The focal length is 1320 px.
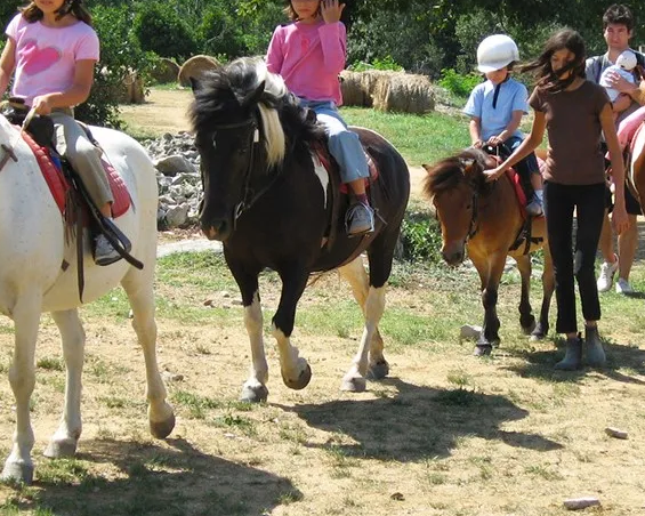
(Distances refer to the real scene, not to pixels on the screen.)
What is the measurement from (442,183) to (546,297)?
1.78 m

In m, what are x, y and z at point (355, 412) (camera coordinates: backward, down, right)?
(-8.38, 0.98, 0.21)

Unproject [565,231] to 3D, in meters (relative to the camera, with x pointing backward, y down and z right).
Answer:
(-9.92, -0.20, 1.84)

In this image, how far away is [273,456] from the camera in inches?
288

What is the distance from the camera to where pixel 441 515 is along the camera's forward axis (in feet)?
20.8

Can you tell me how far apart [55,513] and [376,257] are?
157 inches

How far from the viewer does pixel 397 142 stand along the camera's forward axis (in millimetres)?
28693

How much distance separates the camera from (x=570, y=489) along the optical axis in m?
6.83

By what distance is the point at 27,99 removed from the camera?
6.89m

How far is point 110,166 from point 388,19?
42.8 meters

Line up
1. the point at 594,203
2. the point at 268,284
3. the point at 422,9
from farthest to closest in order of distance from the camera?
the point at 422,9
the point at 268,284
the point at 594,203

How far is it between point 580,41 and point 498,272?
75.8 inches

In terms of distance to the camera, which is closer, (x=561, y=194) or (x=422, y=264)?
(x=561, y=194)

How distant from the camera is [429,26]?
77.3ft

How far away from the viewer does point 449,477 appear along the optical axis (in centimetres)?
701

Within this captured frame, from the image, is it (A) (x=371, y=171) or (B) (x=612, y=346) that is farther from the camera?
(B) (x=612, y=346)

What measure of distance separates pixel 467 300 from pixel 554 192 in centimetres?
295

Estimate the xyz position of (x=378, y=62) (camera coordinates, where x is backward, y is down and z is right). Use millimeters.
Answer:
(-48854, -7310, 2089)

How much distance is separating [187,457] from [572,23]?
503 inches

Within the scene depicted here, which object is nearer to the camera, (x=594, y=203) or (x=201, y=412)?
(x=201, y=412)

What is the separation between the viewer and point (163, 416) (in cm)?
740

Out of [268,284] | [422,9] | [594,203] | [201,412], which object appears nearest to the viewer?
[201,412]

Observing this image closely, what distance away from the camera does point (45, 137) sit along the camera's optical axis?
6.75 metres
